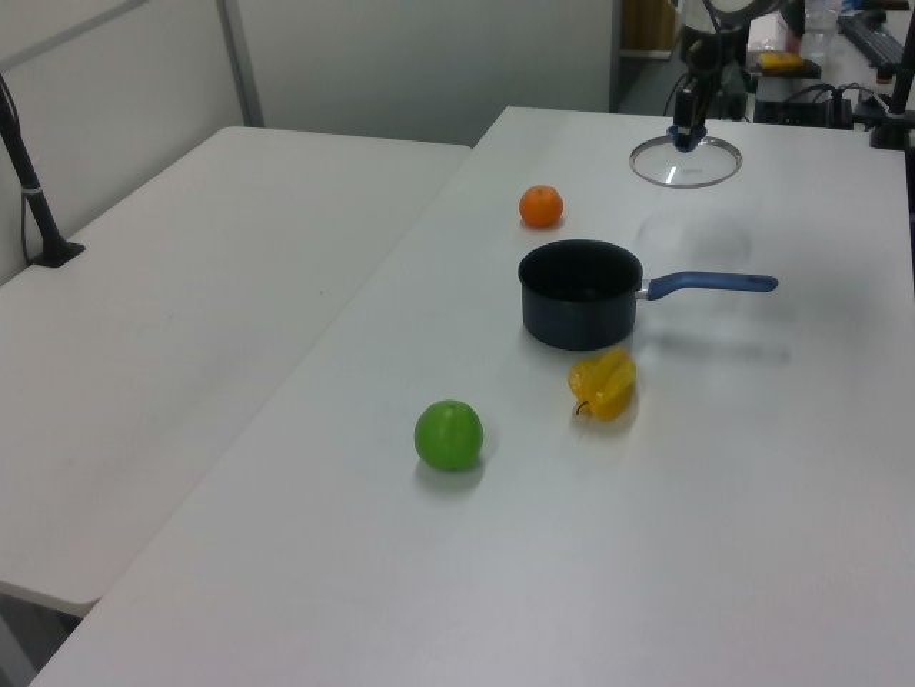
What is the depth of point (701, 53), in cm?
122.1
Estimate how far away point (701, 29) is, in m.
1.20
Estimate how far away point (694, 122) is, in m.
1.28
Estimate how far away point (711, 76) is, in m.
1.28
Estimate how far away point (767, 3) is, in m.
1.03
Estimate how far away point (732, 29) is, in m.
1.19
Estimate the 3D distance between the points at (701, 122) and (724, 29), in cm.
18.4
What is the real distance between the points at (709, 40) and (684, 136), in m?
0.15
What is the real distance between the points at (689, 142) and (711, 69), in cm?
11.6
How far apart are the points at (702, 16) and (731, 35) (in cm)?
6.5
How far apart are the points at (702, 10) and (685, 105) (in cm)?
12.9
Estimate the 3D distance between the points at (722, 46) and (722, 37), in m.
0.01
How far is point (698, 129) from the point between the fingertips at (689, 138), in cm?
2.9
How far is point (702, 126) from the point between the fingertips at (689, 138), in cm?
3.1
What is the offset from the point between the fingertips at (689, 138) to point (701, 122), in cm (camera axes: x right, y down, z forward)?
1.9, -2.6, 0.6
